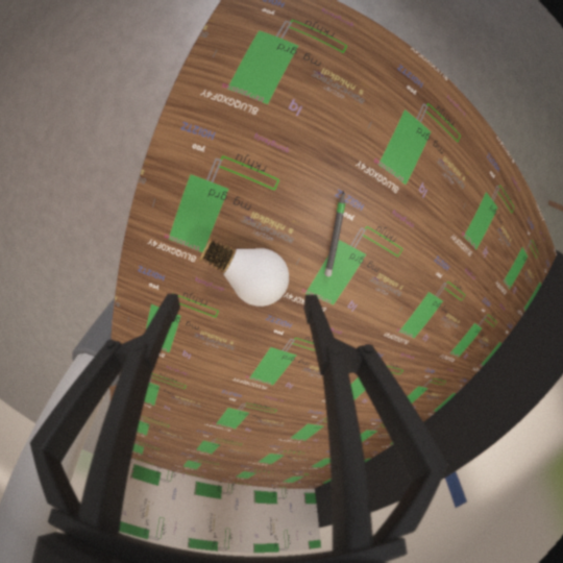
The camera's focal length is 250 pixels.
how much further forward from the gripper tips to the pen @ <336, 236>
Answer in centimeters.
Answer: approx. 11 cm
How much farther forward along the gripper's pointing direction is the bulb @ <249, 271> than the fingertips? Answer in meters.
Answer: approx. 0.07 m
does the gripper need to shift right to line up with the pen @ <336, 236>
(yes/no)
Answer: yes
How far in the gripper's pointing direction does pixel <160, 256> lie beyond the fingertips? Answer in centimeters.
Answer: approx. 12 cm
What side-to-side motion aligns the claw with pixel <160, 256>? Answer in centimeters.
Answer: left: 10 cm
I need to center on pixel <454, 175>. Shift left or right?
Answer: right
